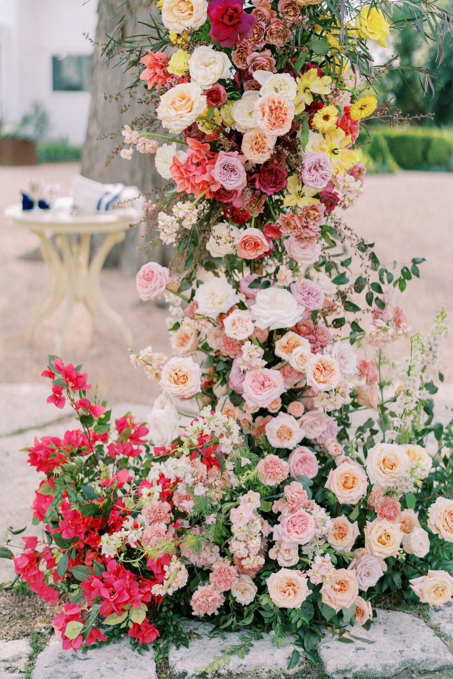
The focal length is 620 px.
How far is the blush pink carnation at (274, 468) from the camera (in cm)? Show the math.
Edge pixels: (256, 467), (289, 468)
Real size: about 8.4 cm
Apparent size = sqrt((289 - 256)^2 + (468 - 467)^2) = 33 px
Depth = focal length * real size / apparent size = 620 * 8.4 / 33 = 157.8 cm
